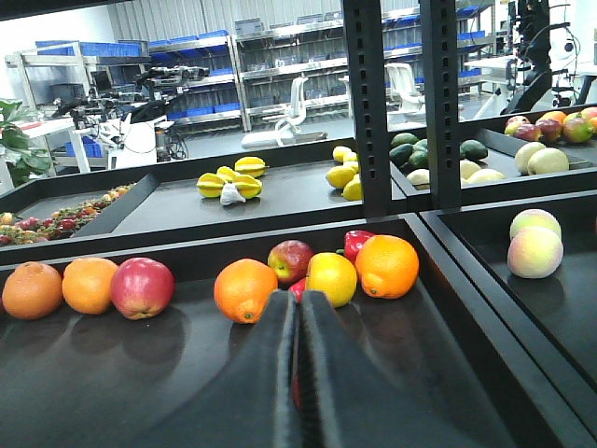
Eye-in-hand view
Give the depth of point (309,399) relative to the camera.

I'd say 9.2 cm.

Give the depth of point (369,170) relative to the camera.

I'd say 82.5 cm.

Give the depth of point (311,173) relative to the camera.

I'd say 147.4 cm.

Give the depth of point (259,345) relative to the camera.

I'd say 8.7 cm.

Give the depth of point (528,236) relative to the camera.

I'd say 67.7 cm.

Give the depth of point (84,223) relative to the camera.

I'd say 124.4 cm.

